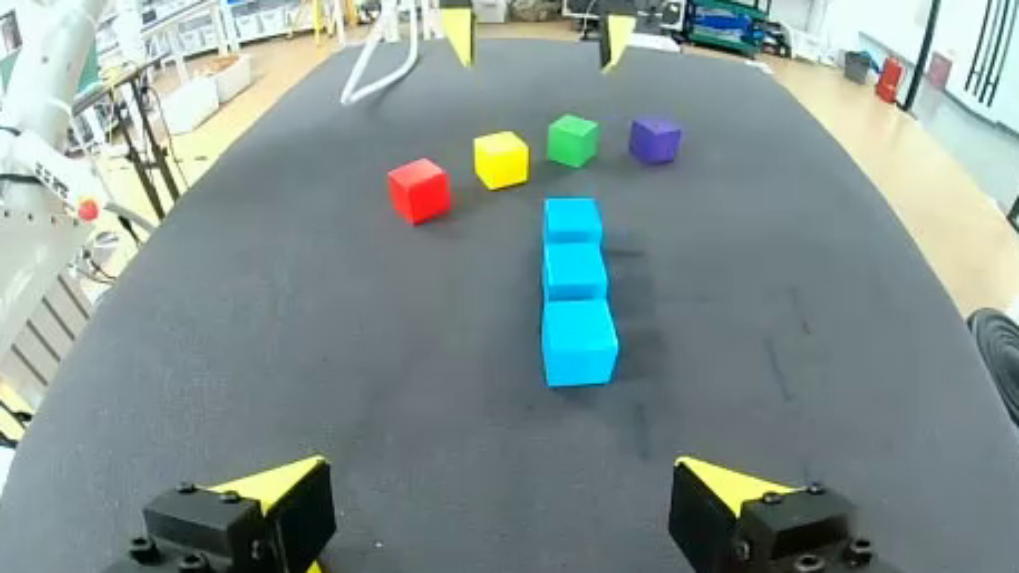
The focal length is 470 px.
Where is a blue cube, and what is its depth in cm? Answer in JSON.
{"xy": [580, 340], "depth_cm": 20.7}
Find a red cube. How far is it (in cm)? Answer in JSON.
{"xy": [418, 183], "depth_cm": 29.4}
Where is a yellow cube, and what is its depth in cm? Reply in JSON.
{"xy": [500, 154], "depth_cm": 32.4}
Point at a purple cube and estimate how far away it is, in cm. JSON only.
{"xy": [654, 139], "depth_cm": 35.6}
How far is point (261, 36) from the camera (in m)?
3.65
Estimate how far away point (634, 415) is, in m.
0.21
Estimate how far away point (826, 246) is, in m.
0.31
